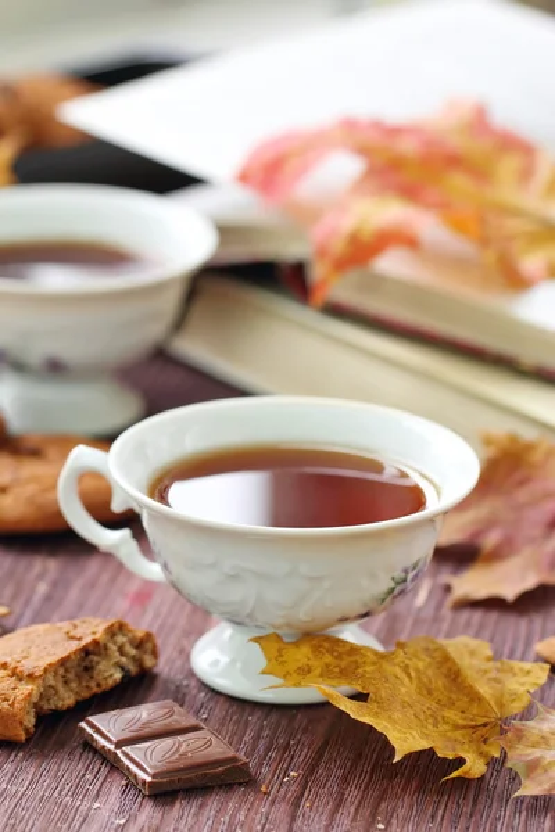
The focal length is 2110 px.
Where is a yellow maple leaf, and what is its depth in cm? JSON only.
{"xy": [414, 689], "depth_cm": 54.2}
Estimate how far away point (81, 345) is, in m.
0.707
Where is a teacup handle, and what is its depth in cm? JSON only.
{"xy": [89, 524], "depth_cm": 59.1}
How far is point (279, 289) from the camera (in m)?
0.767
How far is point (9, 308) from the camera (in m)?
0.693
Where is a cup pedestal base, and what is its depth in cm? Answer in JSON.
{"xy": [247, 662], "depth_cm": 57.0}
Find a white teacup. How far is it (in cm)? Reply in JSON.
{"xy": [271, 555], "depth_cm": 54.0}
